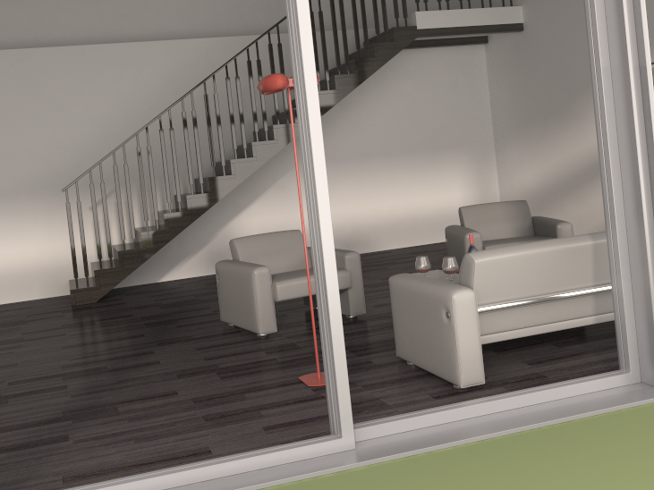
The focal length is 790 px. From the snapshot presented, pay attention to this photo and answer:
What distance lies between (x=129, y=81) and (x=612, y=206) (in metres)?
7.03

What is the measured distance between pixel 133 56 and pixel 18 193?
2169 mm

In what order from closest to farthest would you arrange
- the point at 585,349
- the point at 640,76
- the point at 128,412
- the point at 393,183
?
the point at 640,76
the point at 128,412
the point at 585,349
the point at 393,183

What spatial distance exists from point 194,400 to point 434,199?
275 inches

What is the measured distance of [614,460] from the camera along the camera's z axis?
3196 mm

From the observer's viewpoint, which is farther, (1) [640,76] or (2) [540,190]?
(2) [540,190]

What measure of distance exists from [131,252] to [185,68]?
2.56 meters

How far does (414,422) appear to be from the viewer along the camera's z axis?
3677 millimetres

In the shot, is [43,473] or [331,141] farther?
[331,141]

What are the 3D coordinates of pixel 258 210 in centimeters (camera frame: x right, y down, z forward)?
(-89, -45, 1021)

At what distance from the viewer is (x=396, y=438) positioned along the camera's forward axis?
3.59 metres

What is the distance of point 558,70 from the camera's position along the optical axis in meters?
9.62

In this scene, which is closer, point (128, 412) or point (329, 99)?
point (128, 412)

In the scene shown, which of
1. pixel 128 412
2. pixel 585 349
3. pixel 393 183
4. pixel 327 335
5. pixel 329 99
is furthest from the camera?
pixel 393 183

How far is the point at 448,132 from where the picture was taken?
36.1 feet

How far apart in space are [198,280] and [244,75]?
2.68 m

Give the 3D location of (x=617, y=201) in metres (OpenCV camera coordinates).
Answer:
(1.42, -0.22, 3.96)

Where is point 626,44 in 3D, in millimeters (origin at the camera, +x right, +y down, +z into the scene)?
(1419, -953, 3772)

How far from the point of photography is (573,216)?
32.2 feet

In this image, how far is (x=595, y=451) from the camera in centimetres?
331

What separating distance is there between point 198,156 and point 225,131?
3.86ft

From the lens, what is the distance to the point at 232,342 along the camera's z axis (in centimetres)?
599

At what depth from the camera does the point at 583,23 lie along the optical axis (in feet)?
29.7
